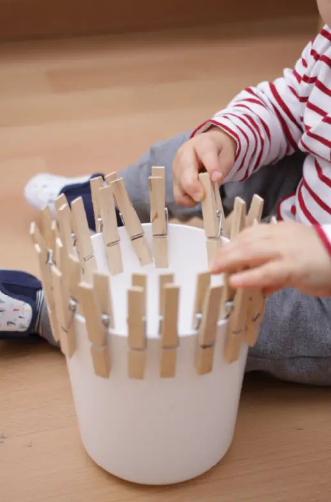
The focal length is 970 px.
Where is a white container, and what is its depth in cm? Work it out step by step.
Location: (153, 403)
Opposite edges: (150, 224), (155, 483)
Apparent size = √((155 − 150)² + (483 − 224)²) = 259 px
True size ≈ 17.5 cm
Depth = focal length × true size / apparent size = 970 × 17.5 / 259 = 65.5 cm
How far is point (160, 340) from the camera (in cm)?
59.6
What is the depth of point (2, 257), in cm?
90.5
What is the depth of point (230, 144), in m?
0.774
